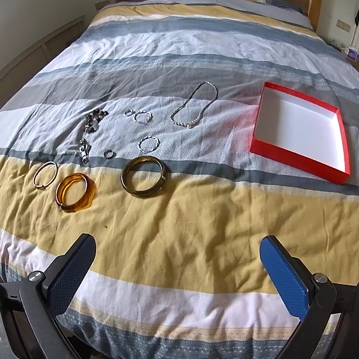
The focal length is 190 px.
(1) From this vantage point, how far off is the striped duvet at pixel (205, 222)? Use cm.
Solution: 26.3 cm
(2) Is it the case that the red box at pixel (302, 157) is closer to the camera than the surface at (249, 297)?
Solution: nope
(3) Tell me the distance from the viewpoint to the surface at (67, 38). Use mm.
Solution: 1290 mm
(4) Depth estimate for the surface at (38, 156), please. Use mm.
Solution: 358 mm
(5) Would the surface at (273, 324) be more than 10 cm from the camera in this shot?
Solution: yep
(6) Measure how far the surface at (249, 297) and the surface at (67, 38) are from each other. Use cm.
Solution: 224.5 cm
